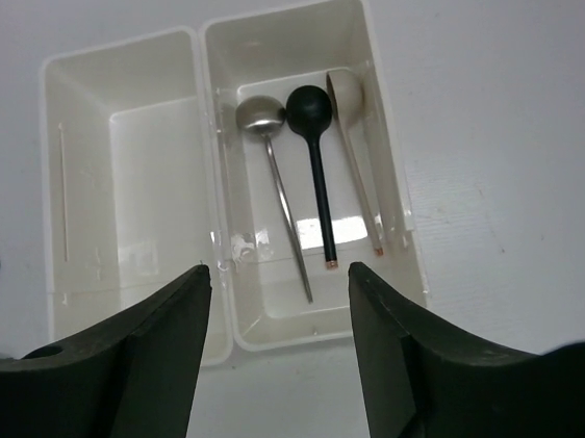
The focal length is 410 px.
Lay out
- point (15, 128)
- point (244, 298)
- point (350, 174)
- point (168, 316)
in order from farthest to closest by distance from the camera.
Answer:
1. point (15, 128)
2. point (350, 174)
3. point (244, 298)
4. point (168, 316)

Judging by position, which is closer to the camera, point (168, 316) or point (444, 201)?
point (168, 316)

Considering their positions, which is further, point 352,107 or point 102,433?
point 352,107

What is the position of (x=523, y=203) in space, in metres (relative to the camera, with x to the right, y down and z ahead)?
(0.214, -0.015, 0.379)

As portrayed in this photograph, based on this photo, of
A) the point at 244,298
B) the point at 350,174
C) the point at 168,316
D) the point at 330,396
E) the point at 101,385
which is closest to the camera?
the point at 101,385

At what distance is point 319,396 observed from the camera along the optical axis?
36.8 centimetres

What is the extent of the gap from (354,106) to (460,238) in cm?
15.6

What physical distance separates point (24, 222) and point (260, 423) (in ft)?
1.03

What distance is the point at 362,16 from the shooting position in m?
0.33

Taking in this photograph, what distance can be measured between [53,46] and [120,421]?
1.663 ft

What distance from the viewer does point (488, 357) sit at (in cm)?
6.4

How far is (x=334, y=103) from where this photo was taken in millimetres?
385

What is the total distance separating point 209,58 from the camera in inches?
13.27

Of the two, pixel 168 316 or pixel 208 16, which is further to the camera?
pixel 208 16

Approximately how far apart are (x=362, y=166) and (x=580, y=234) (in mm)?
206

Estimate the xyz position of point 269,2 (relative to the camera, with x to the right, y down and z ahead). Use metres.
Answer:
(-0.025, -0.233, 0.441)

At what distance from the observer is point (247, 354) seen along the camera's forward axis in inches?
14.97

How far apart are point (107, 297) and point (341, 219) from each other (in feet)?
0.75

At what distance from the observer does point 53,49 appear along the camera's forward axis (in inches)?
17.97

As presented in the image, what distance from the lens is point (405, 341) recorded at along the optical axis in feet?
0.25

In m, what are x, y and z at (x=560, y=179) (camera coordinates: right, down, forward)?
(0.250, -0.037, 0.379)

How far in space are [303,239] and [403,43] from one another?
0.742 feet

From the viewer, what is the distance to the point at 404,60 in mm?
415
